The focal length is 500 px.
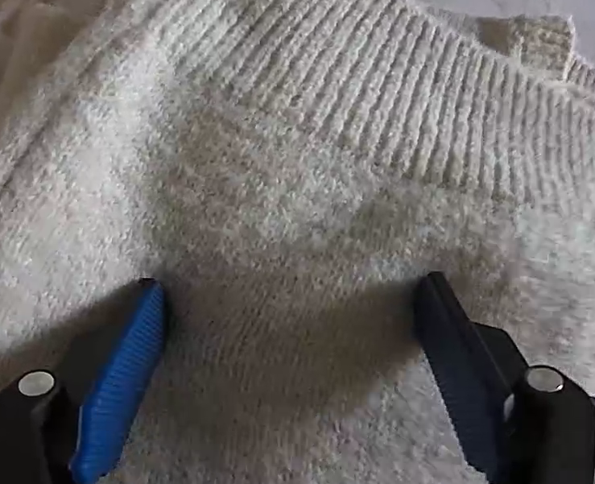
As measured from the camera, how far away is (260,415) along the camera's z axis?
4.40 inches

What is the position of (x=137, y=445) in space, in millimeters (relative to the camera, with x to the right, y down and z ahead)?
(-36, 48, 104)

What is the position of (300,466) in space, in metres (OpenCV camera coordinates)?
(0.001, 0.053, 0.109)

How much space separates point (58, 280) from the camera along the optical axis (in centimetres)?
10.7

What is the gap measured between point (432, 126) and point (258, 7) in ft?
0.215

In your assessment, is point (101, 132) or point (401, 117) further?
point (401, 117)

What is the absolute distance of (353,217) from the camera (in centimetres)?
13.1

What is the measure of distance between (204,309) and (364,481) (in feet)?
0.189

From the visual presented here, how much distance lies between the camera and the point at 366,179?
0.134 metres

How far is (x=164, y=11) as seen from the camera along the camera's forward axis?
13.1 cm

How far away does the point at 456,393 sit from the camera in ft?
0.303

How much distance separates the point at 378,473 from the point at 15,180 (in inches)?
4.42

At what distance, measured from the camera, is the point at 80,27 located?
0.410 feet

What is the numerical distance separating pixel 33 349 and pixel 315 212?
0.079 metres

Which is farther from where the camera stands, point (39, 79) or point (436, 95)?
point (436, 95)

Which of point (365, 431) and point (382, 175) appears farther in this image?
point (382, 175)

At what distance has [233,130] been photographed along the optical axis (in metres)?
0.130
